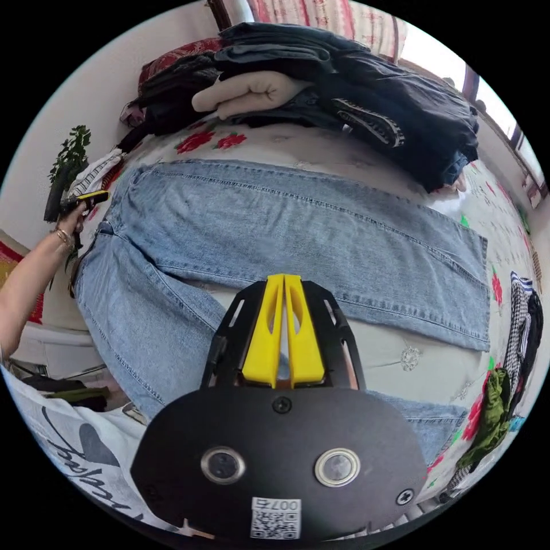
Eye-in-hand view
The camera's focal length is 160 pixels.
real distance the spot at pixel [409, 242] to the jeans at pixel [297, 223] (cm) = 16
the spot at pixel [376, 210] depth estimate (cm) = 19
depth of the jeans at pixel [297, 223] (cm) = 19
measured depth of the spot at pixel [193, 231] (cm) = 21
